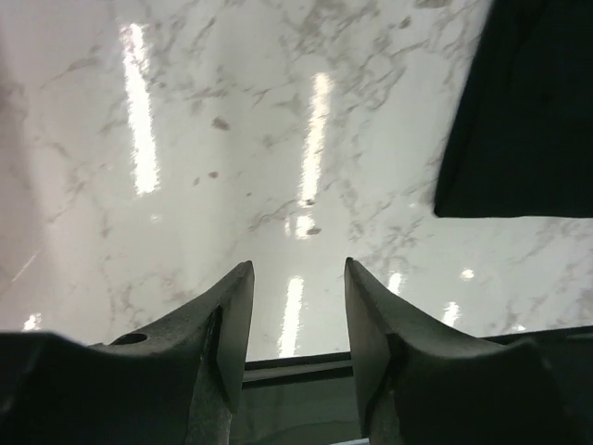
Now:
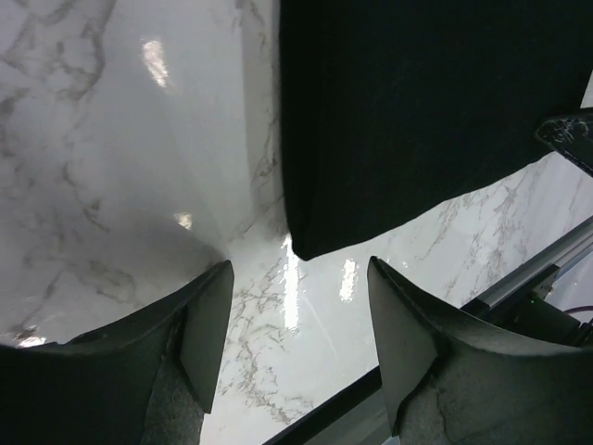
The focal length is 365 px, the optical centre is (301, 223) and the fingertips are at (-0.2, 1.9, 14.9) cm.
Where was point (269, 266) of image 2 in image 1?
[416, 218]
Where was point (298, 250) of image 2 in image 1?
[436, 213]
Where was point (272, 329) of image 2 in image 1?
[403, 262]
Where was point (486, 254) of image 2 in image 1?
[579, 289]
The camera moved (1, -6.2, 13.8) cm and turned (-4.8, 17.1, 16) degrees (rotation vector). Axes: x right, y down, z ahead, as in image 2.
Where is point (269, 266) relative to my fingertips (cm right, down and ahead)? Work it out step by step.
Match in image 1: (416, 218)
Lens distortion: small
With the camera's turn undone = (416, 218) rotated by (4.8, -17.1, -16) degrees = (295, 173)
Disparity in y = 173 - 266 = -93 px
Pixels from centre = 173 - 223 = -50 px
Depth = (focal length · move down - pixels from centre · move ahead) / disparity = (365 · (-6.2) - (-50) · 13.8) / (-93) = (-2263 - (-690)) / (-93) = -1573 / (-93) = 16.9 cm
Right of the camera = (x - centre x) · depth / focal length = (269 - 301) · 16.9 / 365 = -1.5 cm
Down from the camera = (y - centre y) · depth / focal length = (266 - 223) · 16.9 / 365 = 2.0 cm
Offset = (right, down, depth) - fingertips = (-1.5, 2.0, 16.9) - (-0.2, 1.9, 14.9) = (-1.3, 0.1, 2.0) cm
Between the fingers? maybe
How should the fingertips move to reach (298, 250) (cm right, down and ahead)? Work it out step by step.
Match in image 1: (436, 213)
Lens distortion: small
With the camera's turn undone = (436, 213) rotated by (4.8, -17.1, -16) degrees = (312, 164)
Disparity in y = 164 - 250 = -86 px
Pixels from centre = 164 - 223 = -59 px
Depth = (focal length · move down - pixels from centre · move ahead) / disparity = (365 · (-6.2) - (-59) · 13.8) / (-86) = (-2263 - (-814.2)) / (-86) = -1448.8 / (-86) = 16.8 cm
Right of the camera = (x - centre x) · depth / focal length = (298 - 301) · 16.8 / 365 = -0.1 cm
Down from the camera = (y - centre y) · depth / focal length = (250 - 223) · 16.8 / 365 = 1.2 cm
Offset = (right, down, depth) - fingertips = (-0.1, 1.2, 16.8) - (-0.2, 1.9, 14.9) = (0.1, -0.7, 1.9) cm
Between the fingers? no
